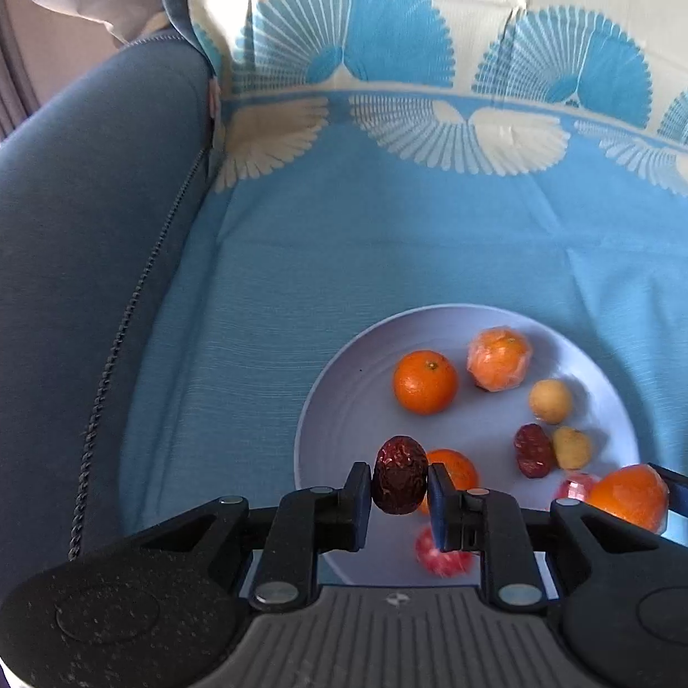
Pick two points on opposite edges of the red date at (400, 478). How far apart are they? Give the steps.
Physical size ≈ 2.8 cm
Endpoints: (396, 515), (405, 436)
Apparent size = sqrt((405 - 396)^2 + (515 - 436)^2) = 80 px
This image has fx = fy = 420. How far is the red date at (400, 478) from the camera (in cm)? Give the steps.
Depth = focal length * physical size / apparent size = 420 * 2.8 / 80 = 14.7 cm
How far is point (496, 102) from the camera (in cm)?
42.0
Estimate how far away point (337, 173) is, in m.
0.362
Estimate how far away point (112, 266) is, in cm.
21.6
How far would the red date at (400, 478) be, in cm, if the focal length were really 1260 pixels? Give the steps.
Depth = focal length * physical size / apparent size = 1260 * 2.8 / 80 = 44.1 cm
